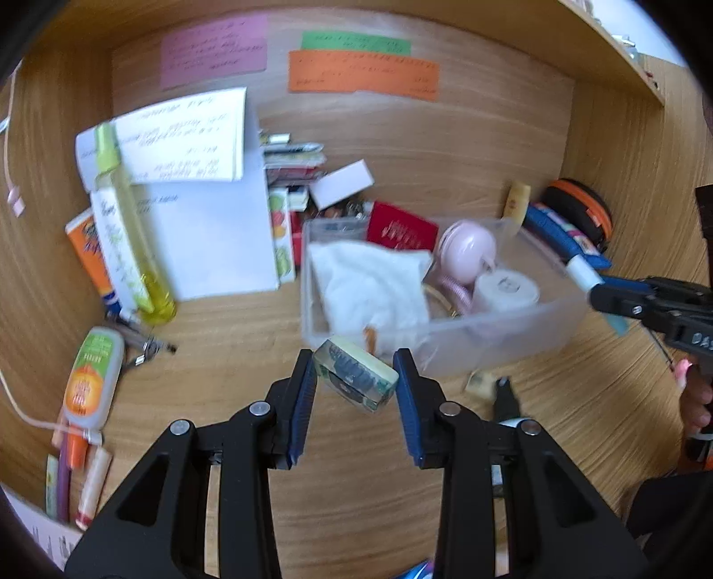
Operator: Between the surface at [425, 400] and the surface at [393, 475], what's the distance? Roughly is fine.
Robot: about 11 cm
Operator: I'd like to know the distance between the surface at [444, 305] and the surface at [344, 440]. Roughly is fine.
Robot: about 18 cm
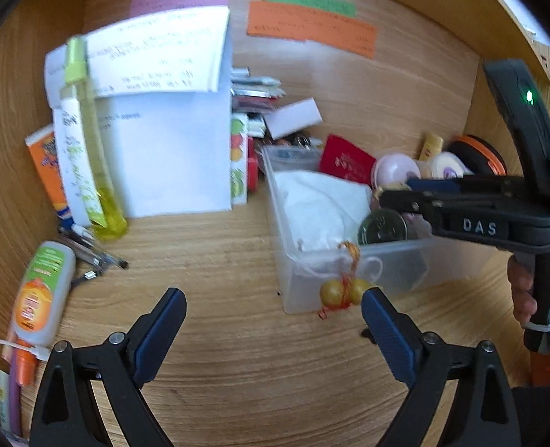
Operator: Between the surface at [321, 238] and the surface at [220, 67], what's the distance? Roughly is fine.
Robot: about 17 cm
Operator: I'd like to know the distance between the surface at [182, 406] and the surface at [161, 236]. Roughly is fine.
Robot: about 17 cm
